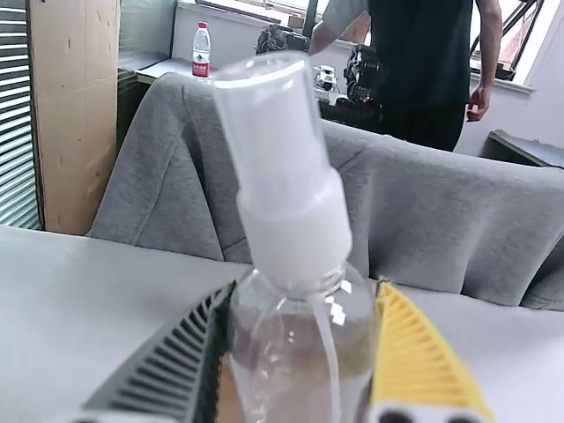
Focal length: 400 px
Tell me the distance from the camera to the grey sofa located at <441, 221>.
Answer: 443 millimeters.
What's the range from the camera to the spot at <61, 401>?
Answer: 277 millimeters.
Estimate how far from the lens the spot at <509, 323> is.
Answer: 463 millimeters.
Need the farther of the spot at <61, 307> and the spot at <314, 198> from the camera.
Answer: The spot at <61, 307>.
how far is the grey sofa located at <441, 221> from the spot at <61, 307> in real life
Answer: 389 millimeters.
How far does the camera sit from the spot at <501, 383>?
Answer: 372 millimeters.
